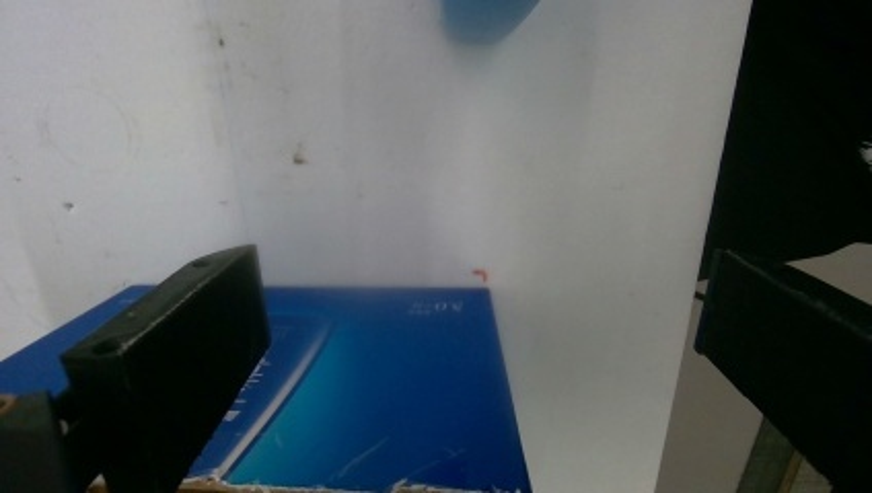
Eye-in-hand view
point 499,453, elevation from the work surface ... 14 centimeters
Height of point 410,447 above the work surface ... 14 centimeters
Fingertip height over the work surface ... 17 centimeters
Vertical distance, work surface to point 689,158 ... 0 centimeters
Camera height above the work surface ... 27 centimeters
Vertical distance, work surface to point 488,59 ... 0 centimeters
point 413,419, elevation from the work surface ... 13 centimeters
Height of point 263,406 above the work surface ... 12 centimeters
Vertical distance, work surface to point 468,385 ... 10 centimeters
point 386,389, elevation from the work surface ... 11 centimeters
